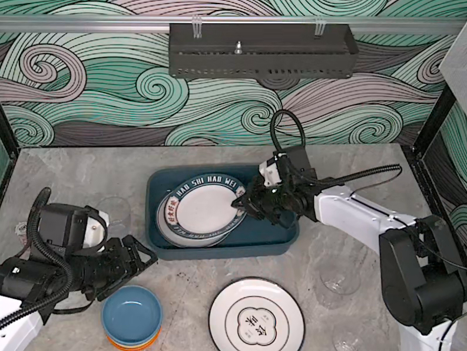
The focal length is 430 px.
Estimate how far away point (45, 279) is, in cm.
51.9
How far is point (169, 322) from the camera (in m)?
0.91
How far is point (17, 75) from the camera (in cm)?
110.6
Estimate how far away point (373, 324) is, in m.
0.91
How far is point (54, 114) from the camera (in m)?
1.20
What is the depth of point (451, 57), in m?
1.01
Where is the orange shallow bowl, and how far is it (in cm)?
(119, 345), 80.9 cm
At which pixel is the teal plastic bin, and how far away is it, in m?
(257, 238), 1.007 m
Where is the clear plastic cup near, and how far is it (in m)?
(354, 345), 0.851 m
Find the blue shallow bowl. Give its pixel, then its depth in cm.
(128, 316), 84.0 cm
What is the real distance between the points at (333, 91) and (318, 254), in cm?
44.4
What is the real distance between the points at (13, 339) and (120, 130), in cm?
83.8
